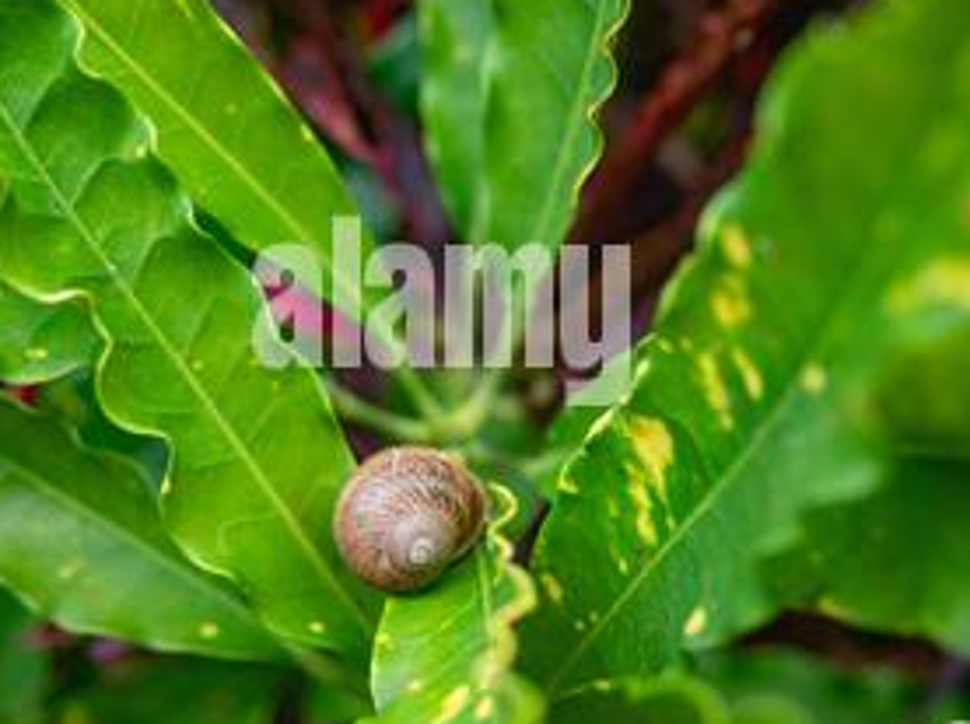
Q1. How wide does the hand have to open to take the plant stem located at column 379, row 417? Use metres. Use a full sentence.
A1. The span of the plant stem located at column 379, row 417 from edge to edge is 0.004 m.

Q2. For the plant stem located at column 379, row 417 and the croton leaf located at column 786, row 327, which is farther from the camera? Use a full sentence.
A2. Of the plant stem located at column 379, row 417 and the croton leaf located at column 786, row 327, the more distant from the viewpoint is the plant stem.

Q3. The snail shell located at column 407, row 519: how wide? Use metres. Use a full sentence.
A3. The width of the snail shell located at column 407, row 519 is 0.027 m.

